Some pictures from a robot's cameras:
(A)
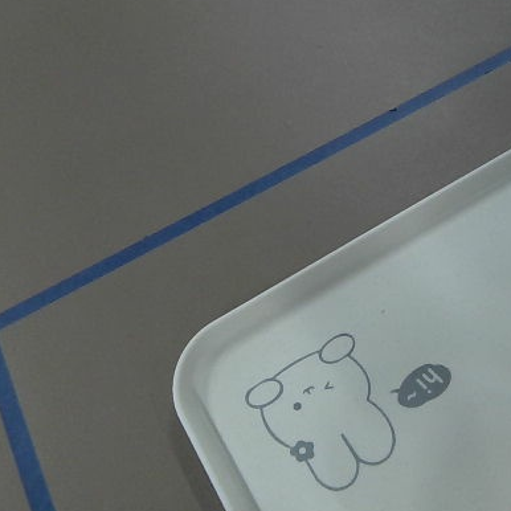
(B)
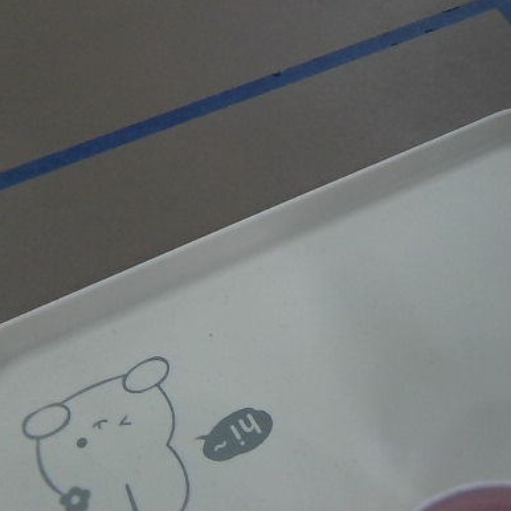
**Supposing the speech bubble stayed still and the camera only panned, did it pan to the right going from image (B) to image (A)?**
No

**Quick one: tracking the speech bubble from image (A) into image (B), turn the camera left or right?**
Left

